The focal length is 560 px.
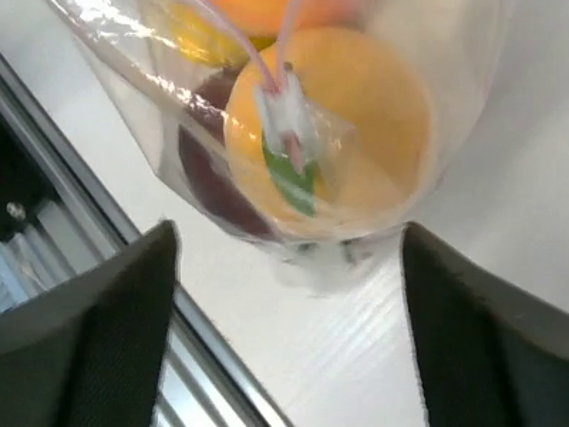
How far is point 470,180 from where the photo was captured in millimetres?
374

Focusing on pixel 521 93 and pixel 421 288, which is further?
pixel 521 93

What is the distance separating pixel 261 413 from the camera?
0.406m

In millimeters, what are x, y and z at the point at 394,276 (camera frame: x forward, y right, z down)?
(384, 76, 43)

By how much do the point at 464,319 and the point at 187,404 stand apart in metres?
0.364

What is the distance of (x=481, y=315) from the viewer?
0.093m

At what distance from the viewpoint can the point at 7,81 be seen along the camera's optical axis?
1.726 feet

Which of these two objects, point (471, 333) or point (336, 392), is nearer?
point (471, 333)

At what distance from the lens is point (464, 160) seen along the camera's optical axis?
0.377m

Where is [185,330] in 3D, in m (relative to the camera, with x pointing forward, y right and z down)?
(0.435, -0.077, 0.091)

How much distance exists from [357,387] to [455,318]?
0.293m

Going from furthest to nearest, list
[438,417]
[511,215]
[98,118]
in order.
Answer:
[98,118]
[511,215]
[438,417]

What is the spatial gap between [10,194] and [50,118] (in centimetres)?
7.7

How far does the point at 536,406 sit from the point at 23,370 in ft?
0.215

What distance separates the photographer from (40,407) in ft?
0.244

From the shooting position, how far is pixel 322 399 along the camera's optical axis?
392 millimetres

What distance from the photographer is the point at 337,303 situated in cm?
39.6

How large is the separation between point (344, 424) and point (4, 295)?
1.048 ft

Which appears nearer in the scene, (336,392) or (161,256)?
(161,256)

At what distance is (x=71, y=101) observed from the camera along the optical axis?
1.646ft

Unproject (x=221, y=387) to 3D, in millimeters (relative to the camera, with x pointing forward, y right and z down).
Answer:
(419, -47, 130)

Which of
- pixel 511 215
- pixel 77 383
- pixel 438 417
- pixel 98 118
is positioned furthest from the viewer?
pixel 98 118

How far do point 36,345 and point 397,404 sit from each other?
0.336 m
